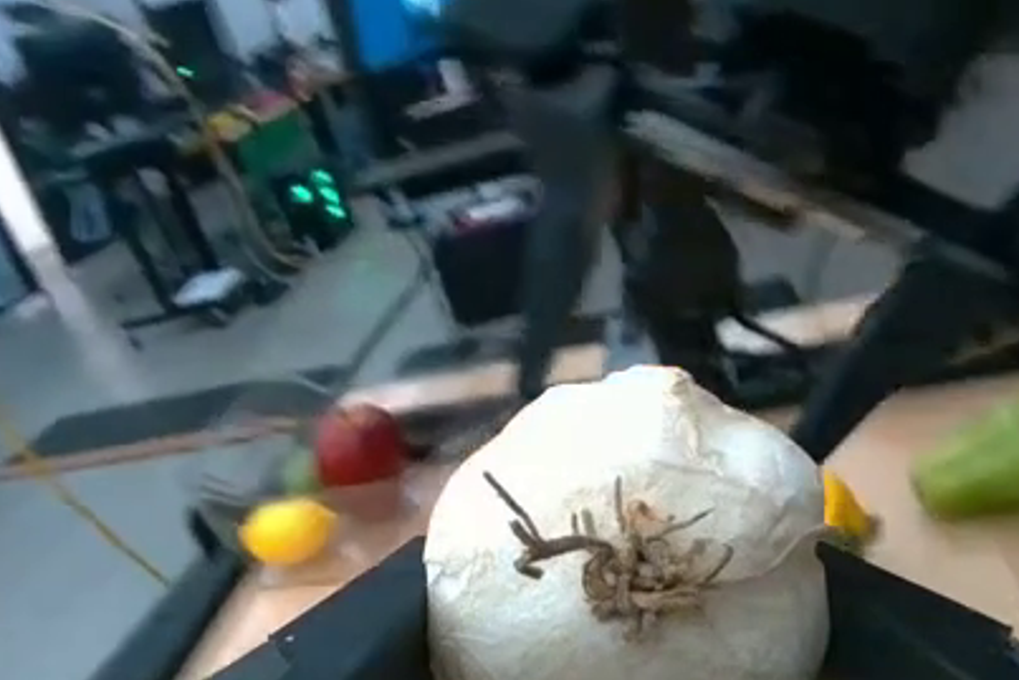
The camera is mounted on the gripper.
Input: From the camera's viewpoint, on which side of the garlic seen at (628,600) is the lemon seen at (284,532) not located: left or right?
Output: Right
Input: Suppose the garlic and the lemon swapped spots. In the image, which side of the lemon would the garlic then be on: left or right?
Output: Left
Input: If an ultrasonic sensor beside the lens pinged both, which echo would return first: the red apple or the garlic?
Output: The garlic
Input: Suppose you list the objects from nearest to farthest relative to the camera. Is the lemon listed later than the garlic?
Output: Yes
